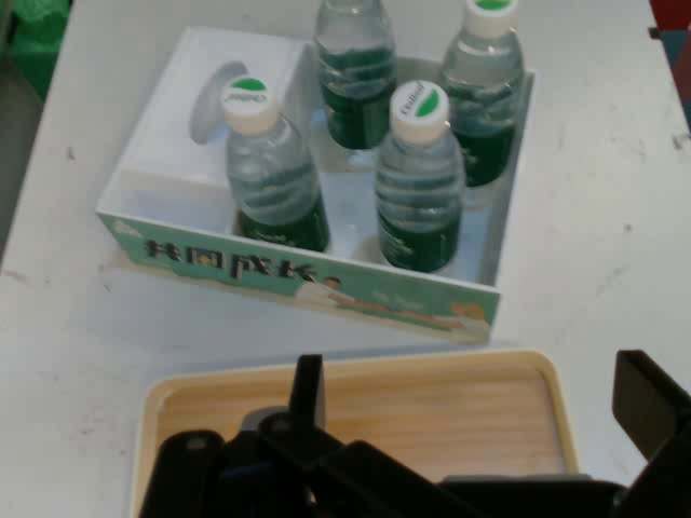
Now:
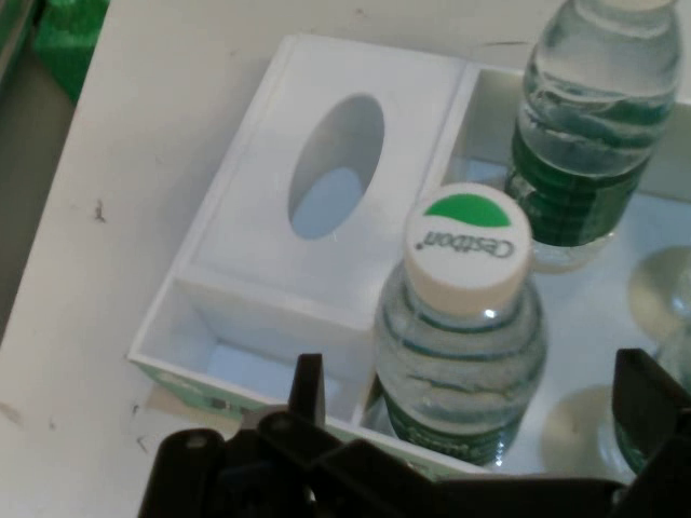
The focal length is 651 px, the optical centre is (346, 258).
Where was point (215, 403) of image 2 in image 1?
[151, 248]
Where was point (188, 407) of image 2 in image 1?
[134, 263]
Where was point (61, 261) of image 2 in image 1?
[45, 185]
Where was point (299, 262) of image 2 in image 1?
[196, 156]
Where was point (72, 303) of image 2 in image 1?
[55, 209]
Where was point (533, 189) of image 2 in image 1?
[333, 111]
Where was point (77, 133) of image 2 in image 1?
[51, 104]
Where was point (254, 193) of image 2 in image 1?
[169, 120]
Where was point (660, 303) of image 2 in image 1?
hidden
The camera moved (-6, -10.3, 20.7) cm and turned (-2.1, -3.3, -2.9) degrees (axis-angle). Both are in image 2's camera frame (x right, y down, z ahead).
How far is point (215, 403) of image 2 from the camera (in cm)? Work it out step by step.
Same point in image 1: (151, 248)
Lens distortion: small
With the camera's turn undone = (151, 248) rotated by (2.1, 3.3, 2.9) degrees = (192, 216)
Shift in y = 216 - 403 = -187 px
Pixels from centre = 216 - 258 = -42 px
Depth = (focal length * move down - pixels from centre * move ahead) / shift = (651 * (-10.3) - (-42) * 20.7) / (-187) = (-6705.3 - (-869.4)) / (-187) = -5835.9 / (-187) = 31.2 cm
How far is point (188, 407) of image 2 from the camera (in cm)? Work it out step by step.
Same point in image 1: (134, 263)
Lens distortion: small
With the camera's turn undone = (134, 263) rotated by (2.1, 3.3, 2.9) degrees = (175, 230)
Shift in y = 230 - 407 = -177 px
Pixels from centre = 230 - 258 = -28 px
Depth = (focal length * move down - pixels from centre * move ahead) / shift = (651 * (-10.3) - (-28) * 20.7) / (-177) = (-6705.3 - (-579.6)) / (-177) = -6125.7 / (-177) = 34.6 cm
